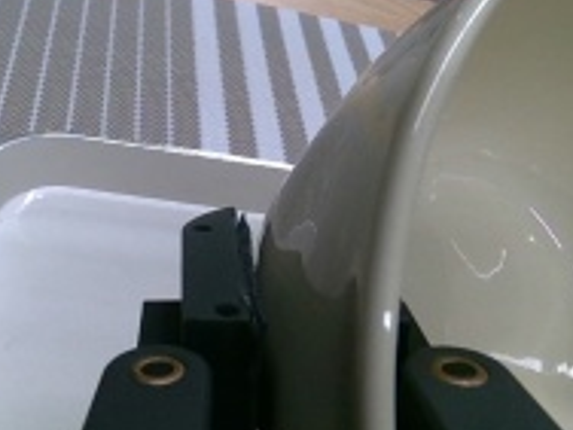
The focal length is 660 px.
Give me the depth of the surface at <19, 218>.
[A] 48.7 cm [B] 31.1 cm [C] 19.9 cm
C
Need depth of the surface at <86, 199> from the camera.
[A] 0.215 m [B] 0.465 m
A
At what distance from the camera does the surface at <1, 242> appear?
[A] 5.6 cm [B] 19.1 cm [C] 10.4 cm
B
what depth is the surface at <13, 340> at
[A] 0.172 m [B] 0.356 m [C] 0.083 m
A
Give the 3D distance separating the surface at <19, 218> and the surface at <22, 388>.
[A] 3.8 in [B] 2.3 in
B
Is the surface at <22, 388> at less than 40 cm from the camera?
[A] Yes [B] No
A
